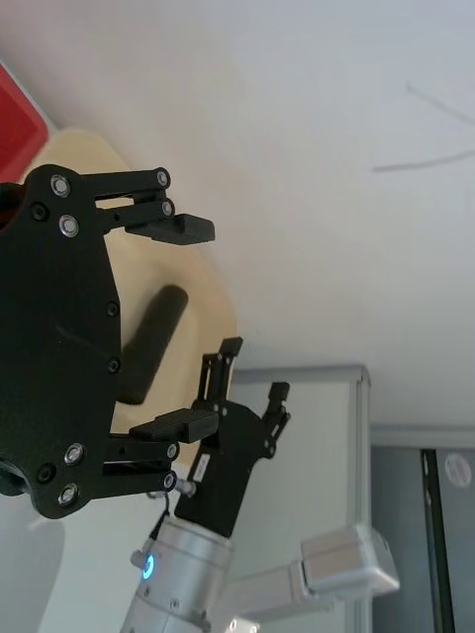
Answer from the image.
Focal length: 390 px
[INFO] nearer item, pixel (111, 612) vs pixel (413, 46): Pixel (413, 46)
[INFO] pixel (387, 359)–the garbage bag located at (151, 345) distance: 39.6 centimeters
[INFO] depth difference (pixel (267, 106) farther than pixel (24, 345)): 26.2 centimeters
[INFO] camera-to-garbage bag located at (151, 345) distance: 48.3 centimeters
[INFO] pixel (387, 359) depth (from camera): 64.9 centimeters
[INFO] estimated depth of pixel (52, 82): 38.6 centimeters
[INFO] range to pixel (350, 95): 32.2 centimeters
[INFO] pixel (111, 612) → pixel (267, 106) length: 57.7 centimeters
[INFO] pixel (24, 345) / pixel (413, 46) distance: 33.0 centimeters
